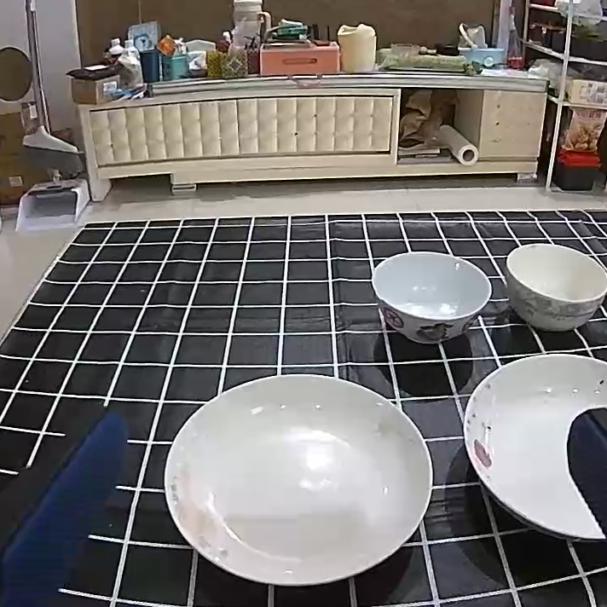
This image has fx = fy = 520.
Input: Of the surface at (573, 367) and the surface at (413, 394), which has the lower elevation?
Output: surface at (413, 394)
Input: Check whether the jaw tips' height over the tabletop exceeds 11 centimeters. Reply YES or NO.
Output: YES.
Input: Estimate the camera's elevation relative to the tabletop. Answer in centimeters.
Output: 31.4
